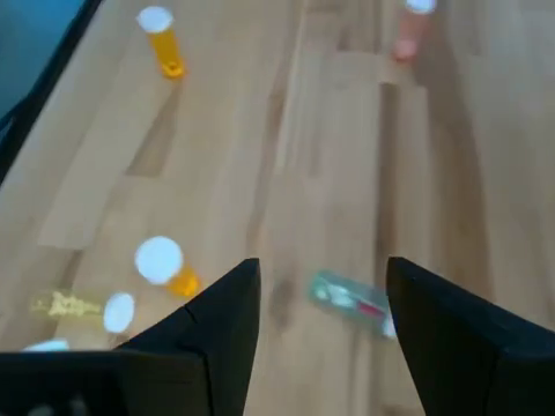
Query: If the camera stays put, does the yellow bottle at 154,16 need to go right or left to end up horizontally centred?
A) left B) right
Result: B
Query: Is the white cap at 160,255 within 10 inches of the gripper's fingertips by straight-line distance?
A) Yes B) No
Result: A
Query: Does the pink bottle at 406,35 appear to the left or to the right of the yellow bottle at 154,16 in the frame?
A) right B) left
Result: A
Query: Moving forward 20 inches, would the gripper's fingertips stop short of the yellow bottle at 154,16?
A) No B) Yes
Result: A
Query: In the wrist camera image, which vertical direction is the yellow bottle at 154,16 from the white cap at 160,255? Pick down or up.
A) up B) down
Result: A
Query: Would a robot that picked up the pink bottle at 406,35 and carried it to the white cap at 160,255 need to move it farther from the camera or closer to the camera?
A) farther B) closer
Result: B
